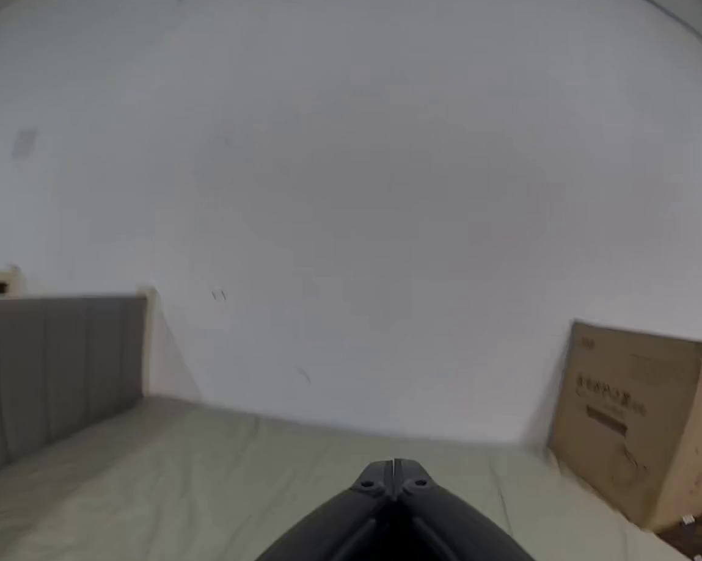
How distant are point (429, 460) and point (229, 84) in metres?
1.530

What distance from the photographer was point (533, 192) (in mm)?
1139

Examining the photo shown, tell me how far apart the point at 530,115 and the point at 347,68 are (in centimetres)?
73.1

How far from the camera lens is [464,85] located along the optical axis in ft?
3.866

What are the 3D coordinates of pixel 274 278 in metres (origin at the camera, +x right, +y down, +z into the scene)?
(-0.258, -0.011, 1.152)

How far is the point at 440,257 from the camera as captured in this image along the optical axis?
1.138m

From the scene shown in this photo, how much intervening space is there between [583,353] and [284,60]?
1.571 m

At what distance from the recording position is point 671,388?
56.5cm

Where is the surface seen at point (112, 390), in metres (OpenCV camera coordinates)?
(-0.758, 0.316, 0.897)

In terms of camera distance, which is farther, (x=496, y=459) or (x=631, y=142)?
(x=631, y=142)

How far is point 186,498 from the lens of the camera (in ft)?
1.862

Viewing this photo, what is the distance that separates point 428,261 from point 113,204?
124.6cm

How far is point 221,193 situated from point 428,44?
995 millimetres

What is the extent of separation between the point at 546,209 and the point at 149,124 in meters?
1.596

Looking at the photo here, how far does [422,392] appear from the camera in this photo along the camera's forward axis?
1116 mm

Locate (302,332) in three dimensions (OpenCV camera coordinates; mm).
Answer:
(-161, 170, 1138)

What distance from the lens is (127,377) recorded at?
987 millimetres

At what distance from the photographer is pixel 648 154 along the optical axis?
112.0 cm

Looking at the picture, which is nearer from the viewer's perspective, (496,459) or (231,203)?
(496,459)

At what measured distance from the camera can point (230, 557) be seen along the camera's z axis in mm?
426
